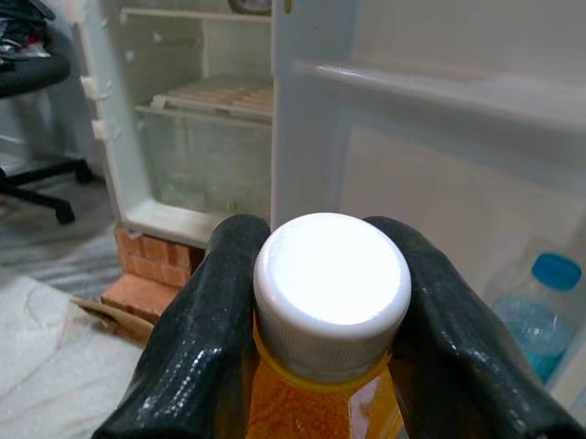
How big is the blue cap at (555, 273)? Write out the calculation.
Physical size ≈ 2.6 cm
Endpoints: (549, 286), (564, 256)
Apparent size = √((564 − 549)² + (286 − 256)²) = 34 px
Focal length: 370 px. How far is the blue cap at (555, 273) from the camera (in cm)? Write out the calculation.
Distance = focal length × physical size ÷ apparent size = 370 × 2.6 ÷ 34 = 28.3 cm
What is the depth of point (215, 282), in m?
0.063
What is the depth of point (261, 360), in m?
0.070
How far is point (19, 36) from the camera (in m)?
1.024
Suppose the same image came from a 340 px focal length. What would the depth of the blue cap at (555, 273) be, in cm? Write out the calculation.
Distance = focal length × physical size ÷ apparent size = 340 × 2.6 ÷ 34 = 26.0 cm
